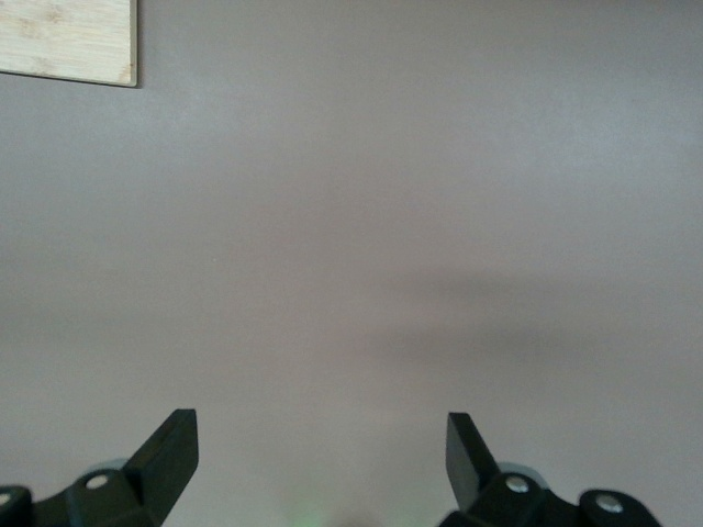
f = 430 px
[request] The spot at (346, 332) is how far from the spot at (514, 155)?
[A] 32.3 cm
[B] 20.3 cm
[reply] [A]
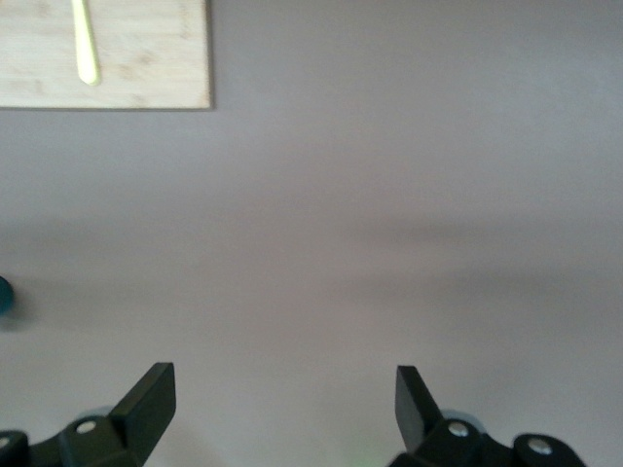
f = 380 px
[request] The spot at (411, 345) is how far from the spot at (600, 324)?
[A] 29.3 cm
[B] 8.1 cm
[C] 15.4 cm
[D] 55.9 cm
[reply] [A]
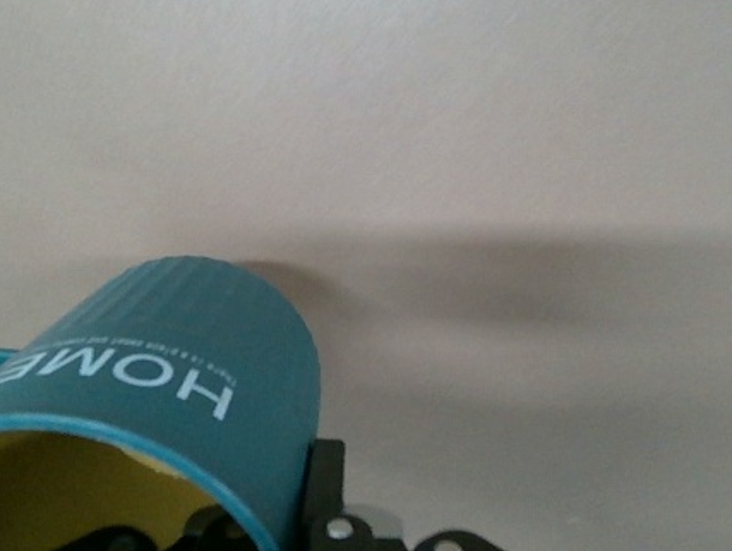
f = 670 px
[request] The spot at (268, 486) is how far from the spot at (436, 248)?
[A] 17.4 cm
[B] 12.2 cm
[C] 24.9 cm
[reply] [B]
